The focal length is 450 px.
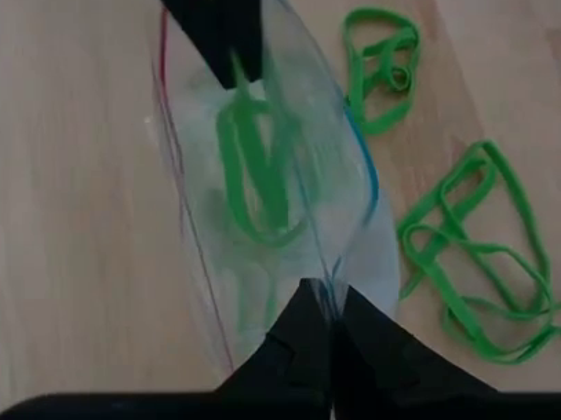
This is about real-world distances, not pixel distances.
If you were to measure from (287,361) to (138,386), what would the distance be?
0.161 metres

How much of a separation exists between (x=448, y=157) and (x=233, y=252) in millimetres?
107

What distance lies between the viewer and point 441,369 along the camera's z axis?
0.063 metres

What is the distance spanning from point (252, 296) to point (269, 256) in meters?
0.019

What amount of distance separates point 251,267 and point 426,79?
0.121 m

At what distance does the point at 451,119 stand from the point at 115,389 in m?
0.198

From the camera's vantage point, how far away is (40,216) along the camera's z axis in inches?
8.80

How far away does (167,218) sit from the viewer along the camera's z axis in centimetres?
21.5

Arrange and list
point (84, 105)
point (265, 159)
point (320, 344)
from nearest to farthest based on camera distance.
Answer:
point (320, 344), point (265, 159), point (84, 105)

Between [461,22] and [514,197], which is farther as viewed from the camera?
[461,22]

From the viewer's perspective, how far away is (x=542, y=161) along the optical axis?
197 millimetres

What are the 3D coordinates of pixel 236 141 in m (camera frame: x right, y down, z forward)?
(-0.021, -0.033, 0.215)

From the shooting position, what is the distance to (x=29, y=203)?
0.226 metres

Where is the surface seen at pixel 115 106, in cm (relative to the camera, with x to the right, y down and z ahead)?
(-8.4, -5.3, 23.1)

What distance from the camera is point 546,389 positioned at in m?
0.178

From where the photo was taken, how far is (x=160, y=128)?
0.738 ft

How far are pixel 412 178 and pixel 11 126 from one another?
0.677ft

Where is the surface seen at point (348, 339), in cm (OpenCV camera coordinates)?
(1.2, 2.3, 7.7)

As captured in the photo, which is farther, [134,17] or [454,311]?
[134,17]

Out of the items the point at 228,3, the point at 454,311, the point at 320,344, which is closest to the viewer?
the point at 320,344

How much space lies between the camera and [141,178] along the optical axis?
22.1cm

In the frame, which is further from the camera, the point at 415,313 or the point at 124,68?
the point at 124,68

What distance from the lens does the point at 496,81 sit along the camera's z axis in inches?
8.14
